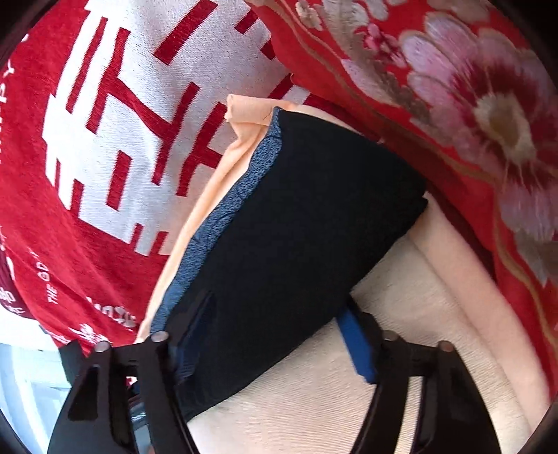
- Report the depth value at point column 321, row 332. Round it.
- Approximately 5 in.
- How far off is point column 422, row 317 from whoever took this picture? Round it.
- Approximately 3 in.
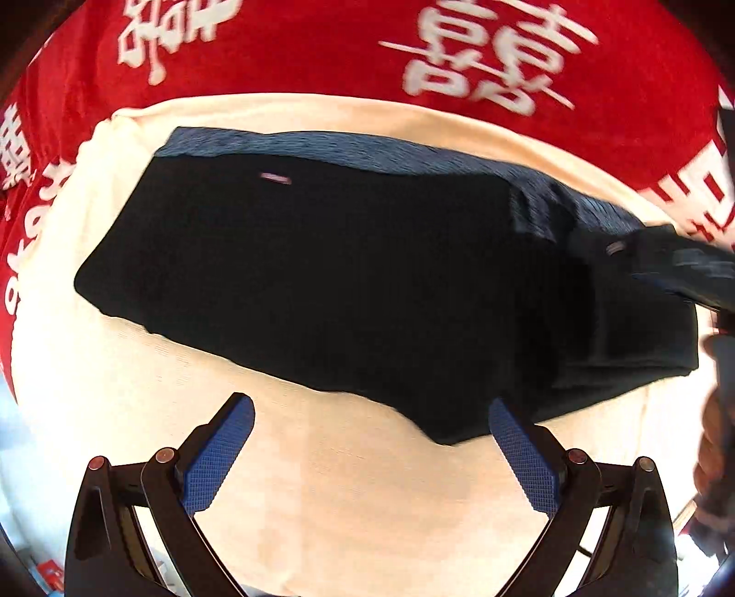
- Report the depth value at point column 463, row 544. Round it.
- Approximately 7 in.
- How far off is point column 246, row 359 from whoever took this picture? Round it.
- Approximately 8 in.
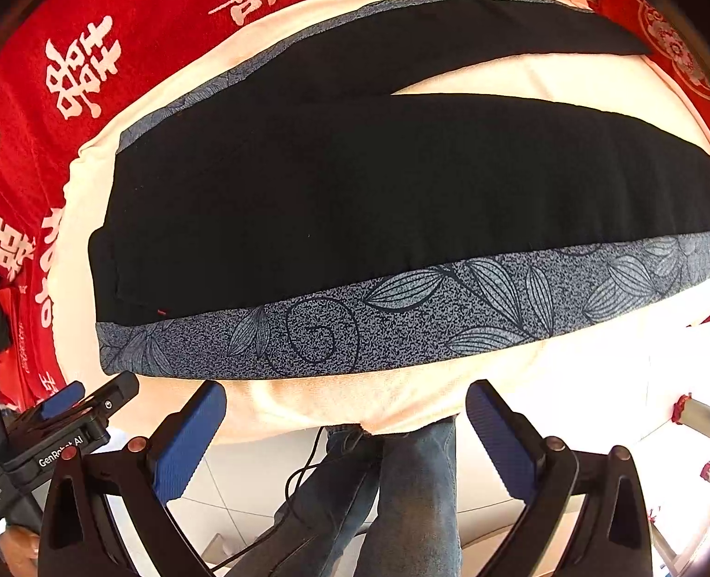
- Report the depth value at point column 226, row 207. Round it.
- Approximately 10 in.
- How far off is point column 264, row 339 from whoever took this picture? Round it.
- Approximately 9 in.
